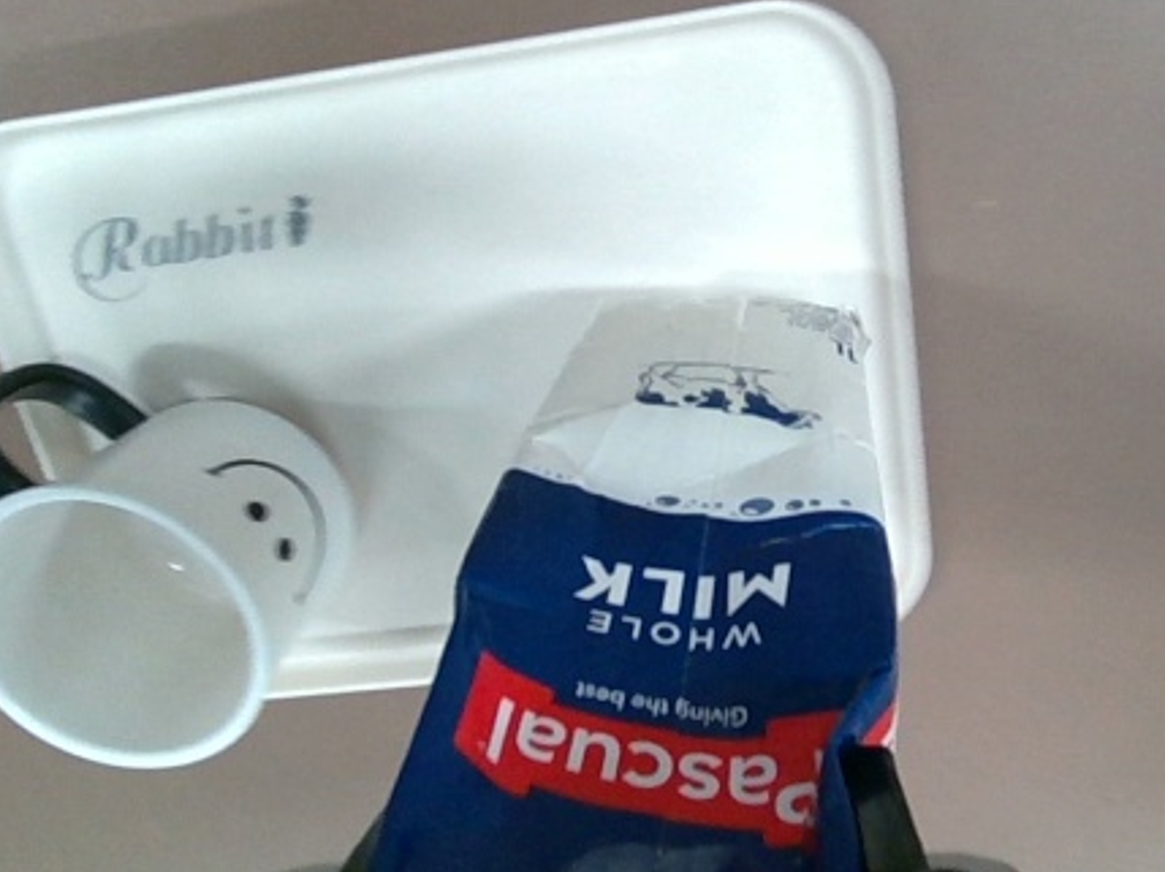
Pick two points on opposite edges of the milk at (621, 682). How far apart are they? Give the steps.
Actual size ≈ 6.5 cm
Endpoints: (441, 662), (894, 713)
Size in pixels = √((894 - 441)² + (713 - 662)²) = 456 px
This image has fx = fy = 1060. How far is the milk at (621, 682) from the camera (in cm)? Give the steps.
Depth = focal length × actual size / size in pixels = 1060 × 6.5 / 456 = 15.1 cm
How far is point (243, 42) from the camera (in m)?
0.33
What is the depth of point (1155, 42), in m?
0.32
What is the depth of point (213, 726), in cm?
31.1
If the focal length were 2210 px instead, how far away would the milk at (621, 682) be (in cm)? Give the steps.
Depth = focal length × actual size / size in pixels = 2210 × 6.5 / 456 = 31.5 cm
